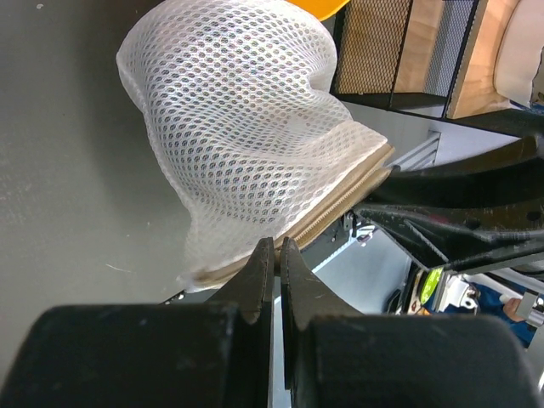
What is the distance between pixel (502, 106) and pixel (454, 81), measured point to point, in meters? 0.211 meters.
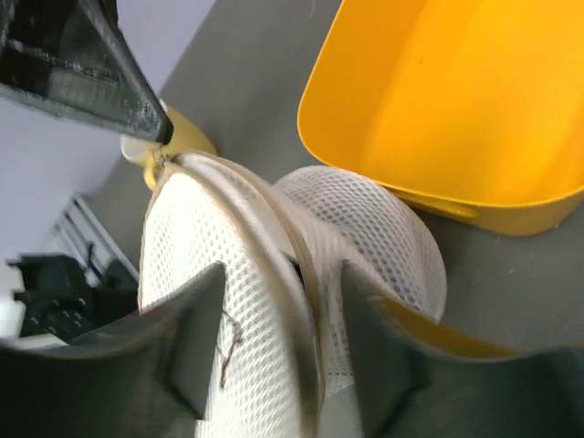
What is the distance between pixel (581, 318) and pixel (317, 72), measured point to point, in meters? 0.271 meters.
